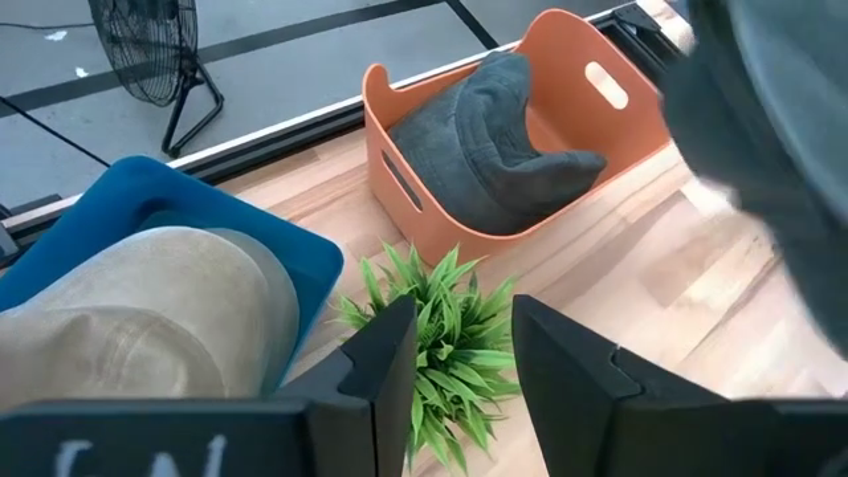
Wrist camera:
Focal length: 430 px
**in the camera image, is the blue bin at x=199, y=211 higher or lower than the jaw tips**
higher

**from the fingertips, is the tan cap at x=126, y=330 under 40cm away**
yes

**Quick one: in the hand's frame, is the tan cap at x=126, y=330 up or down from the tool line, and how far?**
down by 6.0cm

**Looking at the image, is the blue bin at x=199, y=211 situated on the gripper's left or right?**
left

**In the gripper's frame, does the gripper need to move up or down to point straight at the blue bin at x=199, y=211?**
down

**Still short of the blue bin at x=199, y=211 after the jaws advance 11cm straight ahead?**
yes

